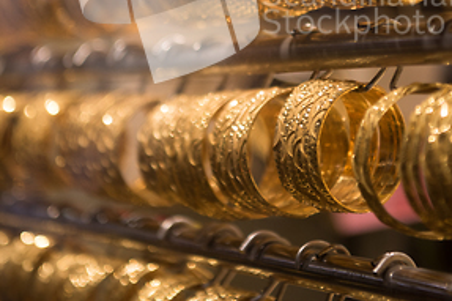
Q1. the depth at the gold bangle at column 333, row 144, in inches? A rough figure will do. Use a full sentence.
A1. From the viewpoint of this photo, the gold bangle at column 333, row 144 is 23 in away.

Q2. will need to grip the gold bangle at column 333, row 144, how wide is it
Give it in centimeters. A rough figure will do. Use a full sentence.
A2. The physical width of the gold bangle at column 333, row 144 comes out to 7 cm.

